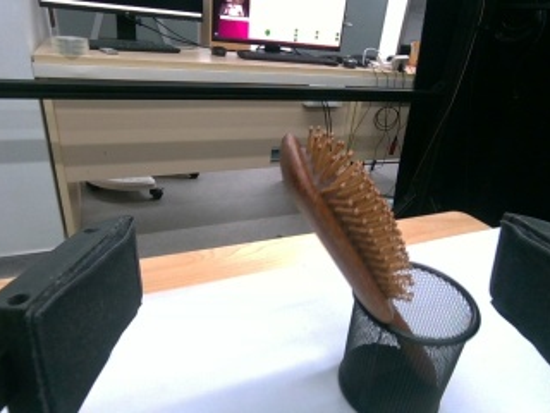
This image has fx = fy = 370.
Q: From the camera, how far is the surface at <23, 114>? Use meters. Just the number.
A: 1.144
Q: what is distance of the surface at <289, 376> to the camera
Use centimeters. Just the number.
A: 31.9
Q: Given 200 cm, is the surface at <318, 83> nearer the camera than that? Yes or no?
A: Yes
